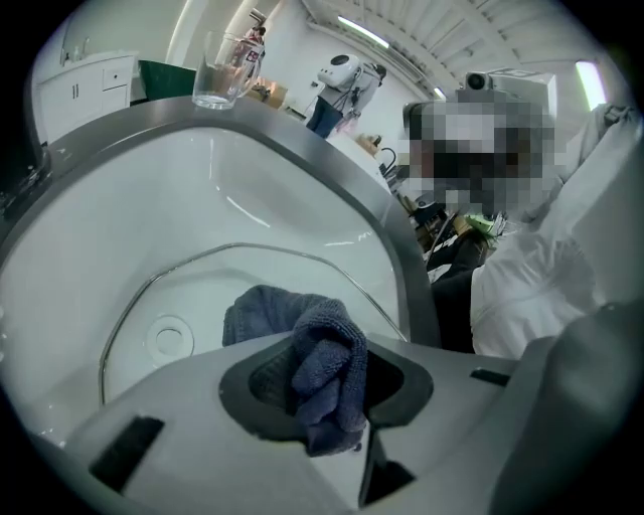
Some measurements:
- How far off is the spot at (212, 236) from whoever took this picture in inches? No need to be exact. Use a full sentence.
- In this image, the depth of the spot at (212, 236) is roughly 7 in.
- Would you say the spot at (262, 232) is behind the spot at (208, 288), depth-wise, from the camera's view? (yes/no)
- Yes
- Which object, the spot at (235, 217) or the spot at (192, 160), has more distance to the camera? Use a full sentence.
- Seen from the camera, of the spot at (235, 217) and the spot at (192, 160) the further one is the spot at (235, 217).
